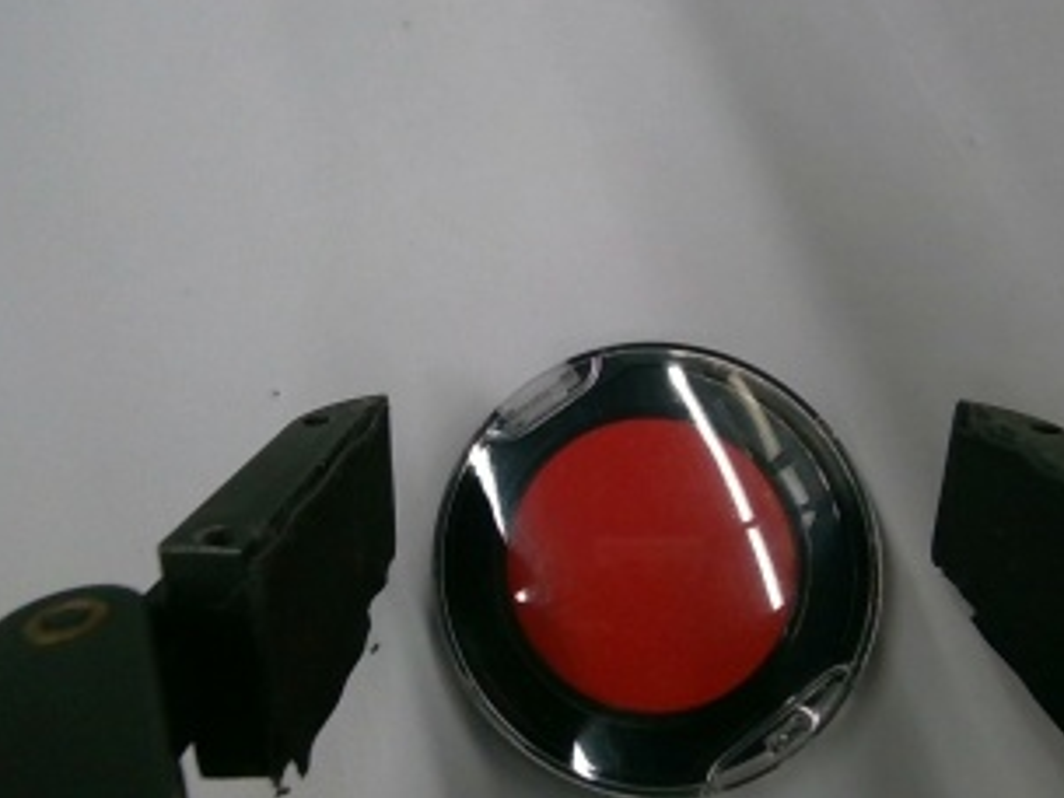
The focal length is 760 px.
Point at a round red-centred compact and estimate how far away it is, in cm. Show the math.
Pixel: (659, 540)
Opposite edges: (439, 570), (876, 570)
Size in pixels = 876 - 439 = 437 px
Real size ~ 6.1 cm
Distance from the camera = focal length * real size / size in pixels = 760 * 6.1 / 437 = 10.6 cm
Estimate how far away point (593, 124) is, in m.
0.135
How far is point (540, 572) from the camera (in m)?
0.107
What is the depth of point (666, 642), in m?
0.104
